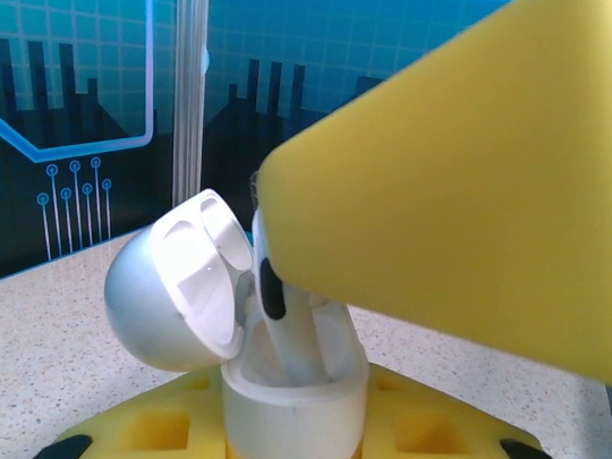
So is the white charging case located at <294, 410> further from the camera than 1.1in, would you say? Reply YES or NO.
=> YES
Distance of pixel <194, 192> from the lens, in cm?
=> I'd estimate 84.6cm.
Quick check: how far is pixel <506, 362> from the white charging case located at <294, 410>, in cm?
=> Around 55.4cm.
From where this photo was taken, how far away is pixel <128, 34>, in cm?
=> Around 66.2cm.
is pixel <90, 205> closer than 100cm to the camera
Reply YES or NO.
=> YES
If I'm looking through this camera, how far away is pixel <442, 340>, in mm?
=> About 559mm from the camera.
